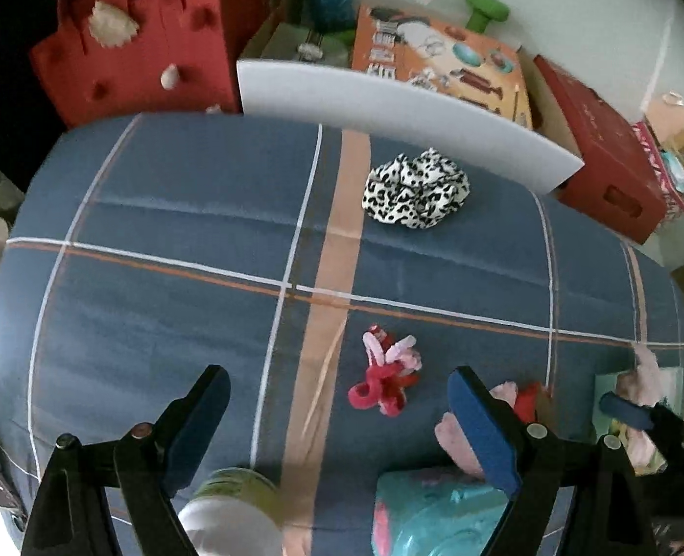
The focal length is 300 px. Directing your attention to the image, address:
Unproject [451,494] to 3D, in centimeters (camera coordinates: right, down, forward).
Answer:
(5.5, 10.7, 11.4)

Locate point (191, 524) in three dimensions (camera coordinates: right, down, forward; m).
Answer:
(-0.066, 0.109, 0.087)

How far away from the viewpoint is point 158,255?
0.625ft

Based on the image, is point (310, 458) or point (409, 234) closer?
point (310, 458)

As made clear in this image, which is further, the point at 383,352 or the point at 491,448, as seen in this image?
the point at 383,352

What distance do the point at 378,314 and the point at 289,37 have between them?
31.1cm

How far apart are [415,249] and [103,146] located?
0.319m

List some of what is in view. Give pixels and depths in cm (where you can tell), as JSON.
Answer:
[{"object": "red tie", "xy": [382, 377]}, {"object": "orange box", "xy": [440, 65], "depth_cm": 28.1}]

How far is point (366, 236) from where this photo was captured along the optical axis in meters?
0.222

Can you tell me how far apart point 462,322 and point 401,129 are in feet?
0.655

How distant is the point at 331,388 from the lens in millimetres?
187

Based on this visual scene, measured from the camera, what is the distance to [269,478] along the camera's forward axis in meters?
0.165

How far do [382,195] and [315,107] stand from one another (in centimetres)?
13.3

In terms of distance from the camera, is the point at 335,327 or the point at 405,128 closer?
the point at 335,327

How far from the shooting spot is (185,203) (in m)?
0.206

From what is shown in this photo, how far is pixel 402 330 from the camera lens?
0.676 feet

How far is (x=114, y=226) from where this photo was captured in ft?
0.622

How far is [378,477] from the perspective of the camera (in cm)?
17.5
